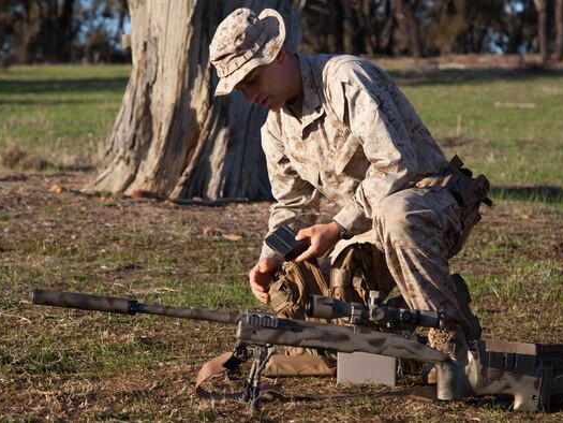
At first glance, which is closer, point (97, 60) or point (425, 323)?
point (425, 323)

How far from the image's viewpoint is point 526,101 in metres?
26.8

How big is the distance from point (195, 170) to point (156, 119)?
0.57m

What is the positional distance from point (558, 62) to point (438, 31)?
1759 cm

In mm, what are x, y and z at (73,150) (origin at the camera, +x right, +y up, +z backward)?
(-2681, 781, -14988)

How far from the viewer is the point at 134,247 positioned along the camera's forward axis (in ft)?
27.9

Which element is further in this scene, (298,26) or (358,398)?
(298,26)

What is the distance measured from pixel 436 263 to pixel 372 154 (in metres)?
0.53

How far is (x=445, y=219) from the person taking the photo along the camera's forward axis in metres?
4.85

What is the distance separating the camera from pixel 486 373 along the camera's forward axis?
4690 millimetres

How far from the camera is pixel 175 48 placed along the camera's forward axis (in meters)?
10.1

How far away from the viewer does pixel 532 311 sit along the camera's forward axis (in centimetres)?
672

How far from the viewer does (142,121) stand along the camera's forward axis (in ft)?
33.9

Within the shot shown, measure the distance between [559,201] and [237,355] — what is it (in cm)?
689

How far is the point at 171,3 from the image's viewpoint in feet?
32.9

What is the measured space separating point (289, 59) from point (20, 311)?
244cm

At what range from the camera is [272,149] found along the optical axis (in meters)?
5.34

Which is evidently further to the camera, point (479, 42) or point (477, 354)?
point (479, 42)

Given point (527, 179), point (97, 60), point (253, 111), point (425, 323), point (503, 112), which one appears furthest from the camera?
point (97, 60)

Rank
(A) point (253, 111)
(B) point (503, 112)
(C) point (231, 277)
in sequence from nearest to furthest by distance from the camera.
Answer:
(C) point (231, 277) < (A) point (253, 111) < (B) point (503, 112)

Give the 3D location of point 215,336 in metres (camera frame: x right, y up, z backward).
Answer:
(-0.34, -0.65, -6.03)

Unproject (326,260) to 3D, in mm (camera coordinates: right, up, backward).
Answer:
(212, -230, -5480)

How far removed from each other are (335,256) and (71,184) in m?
6.40
